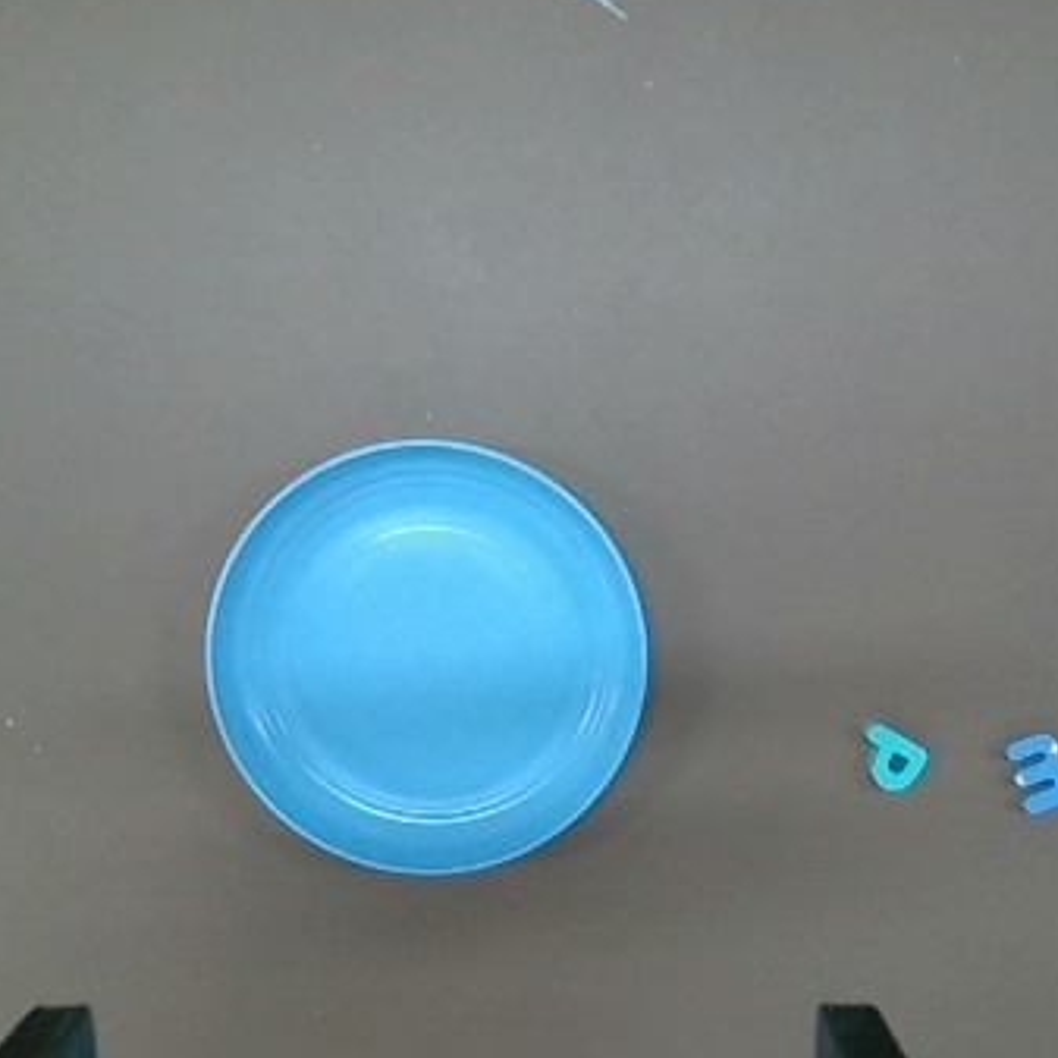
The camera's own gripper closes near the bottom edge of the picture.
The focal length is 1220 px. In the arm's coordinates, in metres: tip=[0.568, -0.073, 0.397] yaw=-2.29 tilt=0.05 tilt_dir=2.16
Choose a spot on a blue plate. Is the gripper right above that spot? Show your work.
Blue plate: at (425, 623)
Where the gripper would land: (527, 586)
Error right in the image ≈ -0.048 m
Error up in the image ≈ -0.017 m
Image right, in the arm's axes = (cos(yaw), sin(yaw)) = (cos(-2.29), sin(-2.29)) = (-0.659, -0.752)
Image up, in the arm's axes = (-sin(yaw), cos(yaw)) = (0.752, -0.659)
Move = error right · image right + error up · image up = -0.048 · (-0.659, -0.752) + (-0.017) · (0.752, -0.659) = (0.019, 0.047) m
Target = tip + move = (0.568, -0.073) + (0.019, 0.047) = (0.587, -0.026) m
Length of the move = √(0.019² + 0.047²) = 0.051 m
Lined up (within 0.02 m)? 0.051 ≥ 0.02, so no
